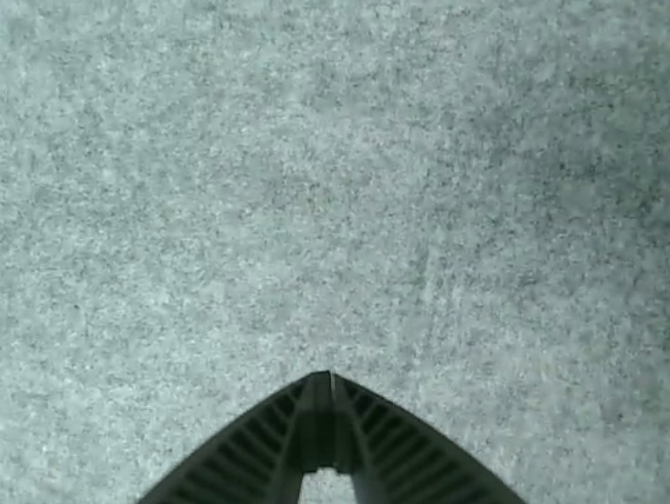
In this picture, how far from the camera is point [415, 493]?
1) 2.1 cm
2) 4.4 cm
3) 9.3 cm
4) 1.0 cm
3
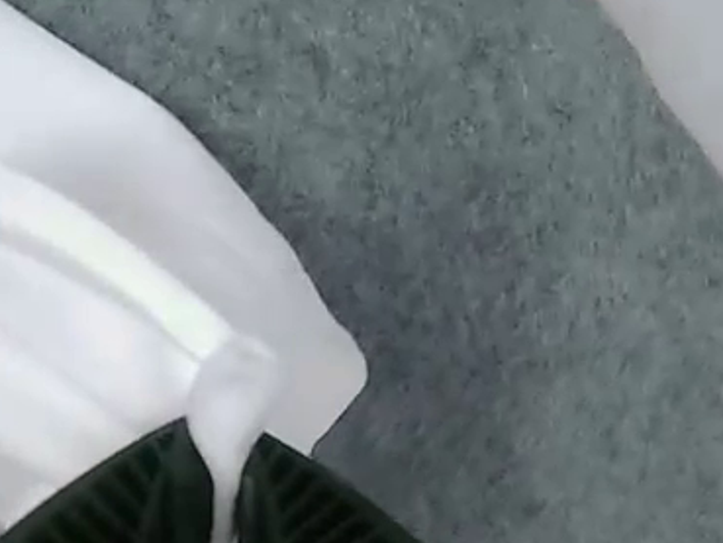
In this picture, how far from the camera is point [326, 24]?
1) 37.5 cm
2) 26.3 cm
2
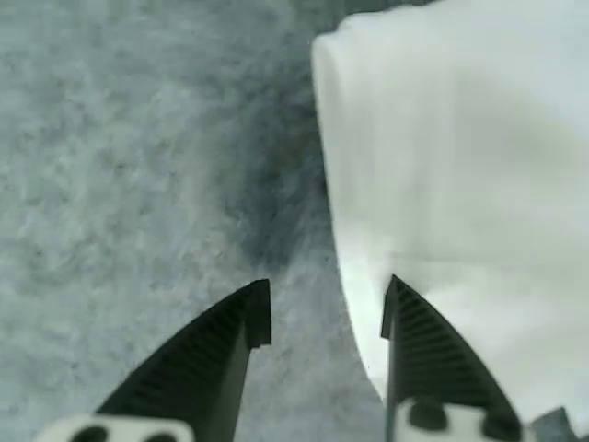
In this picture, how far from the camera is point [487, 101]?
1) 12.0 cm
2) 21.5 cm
1
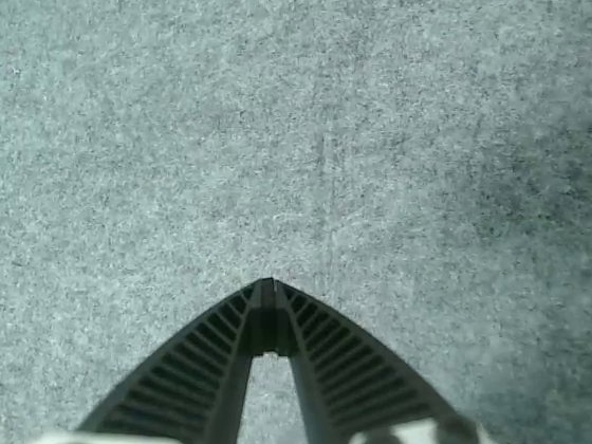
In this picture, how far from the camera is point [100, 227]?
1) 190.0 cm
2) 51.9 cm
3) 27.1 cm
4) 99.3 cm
3
